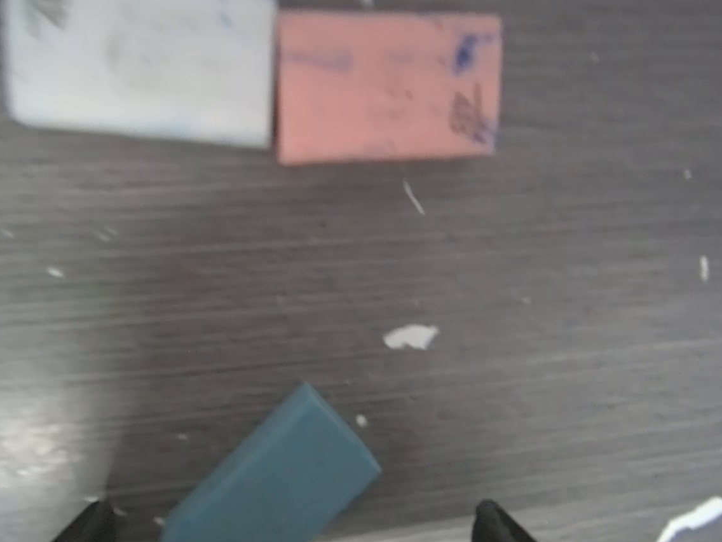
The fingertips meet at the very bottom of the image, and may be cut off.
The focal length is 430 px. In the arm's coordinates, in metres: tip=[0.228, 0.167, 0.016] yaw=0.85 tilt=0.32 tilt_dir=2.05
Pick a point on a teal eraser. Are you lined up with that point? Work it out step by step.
Teal eraser: pixel (271, 493)
Spot straight below the gripper: (308, 520)
Offset right in the image ≈ -0.009 m
Offset up in the image ≈ 0.008 m
Image right, in the arm's axes = (cos(yaw), sin(yaw)) = (cos(0.85), sin(0.85)) = (0.660, 0.751)
Image up, in the arm's axes = (-sin(yaw), cos(yaw)) = (-0.751, 0.660)
Move = offset right × image right + offset up × image up = -0.009 × (0.660, 0.751) + 0.008 × (-0.751, 0.660) = (-0.012, -0.001) m
New position = tip + move = (0.228, 0.167) + (-0.012, -0.001) = (0.216, 0.166) m
Distance to move = √((-0.012)² + (-0.001)²) = 0.012 m
Lined up (within 0.02 m)? 0.012 < 0.02, so yes
